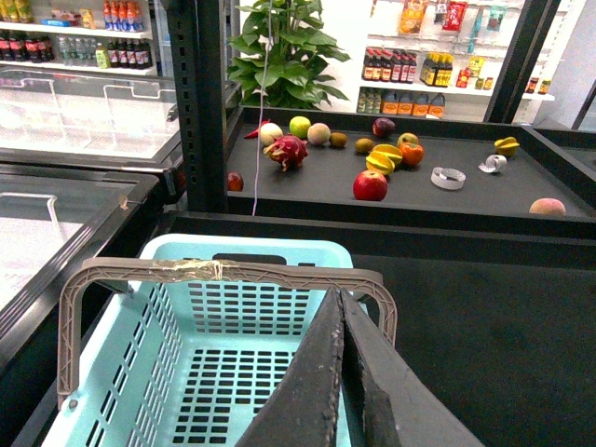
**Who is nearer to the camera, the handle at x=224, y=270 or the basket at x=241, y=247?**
The handle sits closer.

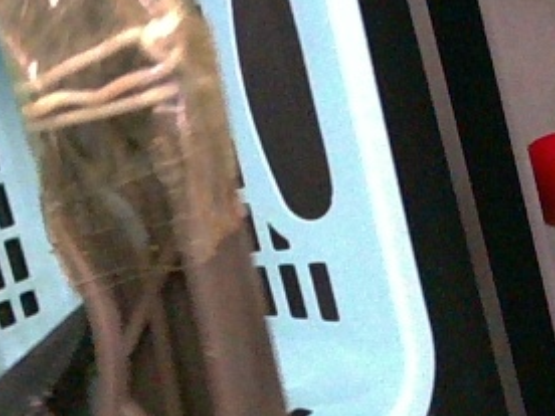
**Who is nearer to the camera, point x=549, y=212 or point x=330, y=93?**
Point x=330, y=93 sits closer.

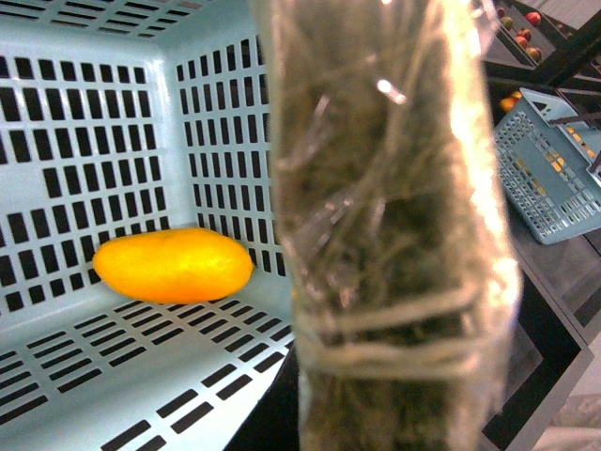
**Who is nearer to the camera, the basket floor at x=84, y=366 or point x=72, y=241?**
The basket floor at x=84, y=366 sits closer.

